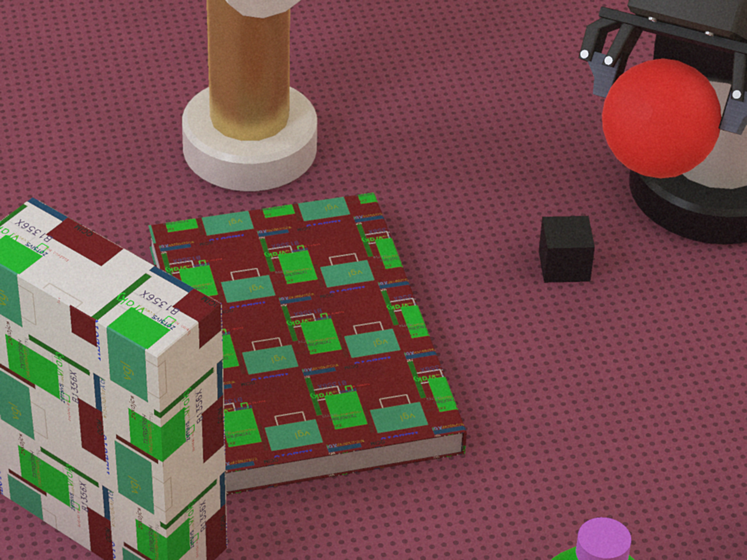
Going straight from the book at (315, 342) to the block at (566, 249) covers 0.20 meters.
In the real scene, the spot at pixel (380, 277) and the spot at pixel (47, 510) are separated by 0.31 meters, point to point.
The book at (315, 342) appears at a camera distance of 1.58 meters.
